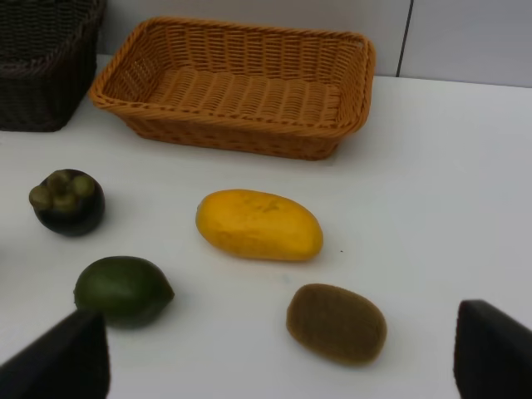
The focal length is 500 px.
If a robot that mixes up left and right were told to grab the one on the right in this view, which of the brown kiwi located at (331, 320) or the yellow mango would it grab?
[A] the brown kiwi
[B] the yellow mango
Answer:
[B] the yellow mango
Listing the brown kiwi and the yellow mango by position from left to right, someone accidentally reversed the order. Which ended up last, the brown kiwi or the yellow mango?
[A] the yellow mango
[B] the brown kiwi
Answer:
[A] the yellow mango
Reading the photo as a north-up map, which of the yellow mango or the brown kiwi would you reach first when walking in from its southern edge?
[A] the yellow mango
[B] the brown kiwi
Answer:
[B] the brown kiwi
